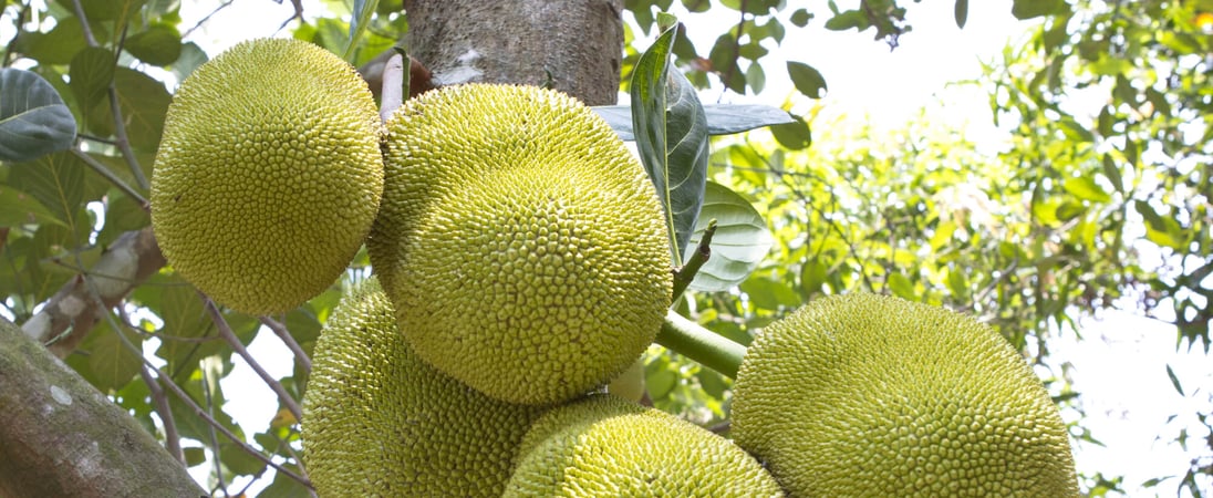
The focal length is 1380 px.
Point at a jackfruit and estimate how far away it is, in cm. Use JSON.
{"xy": [518, 242], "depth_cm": 106.2}
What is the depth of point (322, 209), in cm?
109.9
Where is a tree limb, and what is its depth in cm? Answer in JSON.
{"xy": [109, 284], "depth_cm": 190.1}
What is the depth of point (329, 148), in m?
1.10
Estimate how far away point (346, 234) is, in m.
1.11
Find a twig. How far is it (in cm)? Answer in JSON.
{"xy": [186, 396], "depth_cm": 162.6}
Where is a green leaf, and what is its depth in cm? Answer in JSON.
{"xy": [671, 139], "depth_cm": 125.7}
